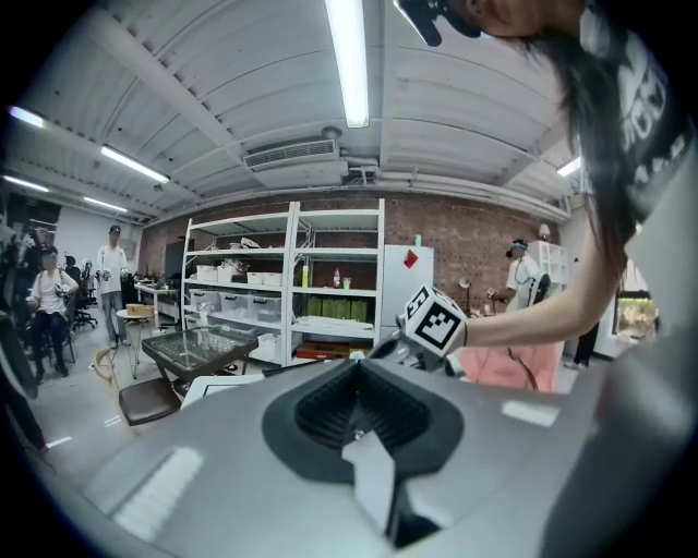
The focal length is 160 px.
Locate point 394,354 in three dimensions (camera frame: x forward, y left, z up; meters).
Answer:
(0.241, -0.067, -0.121)

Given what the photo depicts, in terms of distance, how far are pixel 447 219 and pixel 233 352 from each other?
2.915 m

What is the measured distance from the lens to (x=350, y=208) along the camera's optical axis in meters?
2.376

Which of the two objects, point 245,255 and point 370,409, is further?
point 245,255

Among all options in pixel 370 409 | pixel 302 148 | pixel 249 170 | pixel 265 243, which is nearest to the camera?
pixel 370 409

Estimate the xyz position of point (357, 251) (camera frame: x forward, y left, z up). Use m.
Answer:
(1.685, -0.061, 0.281)

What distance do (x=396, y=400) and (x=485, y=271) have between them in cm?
291.4

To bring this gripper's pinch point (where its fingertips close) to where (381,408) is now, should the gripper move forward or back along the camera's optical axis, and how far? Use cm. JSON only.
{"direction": "back", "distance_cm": 3.9}

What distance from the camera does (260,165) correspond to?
5.811 feet

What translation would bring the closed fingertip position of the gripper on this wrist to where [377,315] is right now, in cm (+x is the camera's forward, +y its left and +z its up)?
(151.0, -26.0, -32.2)

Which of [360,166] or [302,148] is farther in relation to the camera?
[360,166]

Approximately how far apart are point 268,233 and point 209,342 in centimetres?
204.4

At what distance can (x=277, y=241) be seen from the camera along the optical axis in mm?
2471

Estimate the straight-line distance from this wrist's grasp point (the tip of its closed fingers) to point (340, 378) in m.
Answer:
0.038

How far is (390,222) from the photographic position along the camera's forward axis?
91.15 inches

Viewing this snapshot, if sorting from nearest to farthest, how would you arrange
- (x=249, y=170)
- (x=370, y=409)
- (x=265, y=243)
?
(x=370, y=409) < (x=249, y=170) < (x=265, y=243)

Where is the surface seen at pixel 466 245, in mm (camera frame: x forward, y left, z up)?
(2176, -1740, 494)

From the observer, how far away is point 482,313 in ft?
6.905

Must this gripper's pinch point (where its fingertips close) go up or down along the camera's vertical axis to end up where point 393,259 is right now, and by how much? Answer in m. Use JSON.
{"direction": "up", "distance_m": 0.245}

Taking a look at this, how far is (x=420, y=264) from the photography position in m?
1.640

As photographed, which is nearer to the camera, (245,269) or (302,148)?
(302,148)

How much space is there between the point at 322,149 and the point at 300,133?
15.58 inches

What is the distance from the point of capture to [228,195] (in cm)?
254.1

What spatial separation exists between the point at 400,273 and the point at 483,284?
1.588 m

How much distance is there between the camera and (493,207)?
213.9 cm

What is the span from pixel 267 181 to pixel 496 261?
12.465 ft

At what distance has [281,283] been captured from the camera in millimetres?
1773
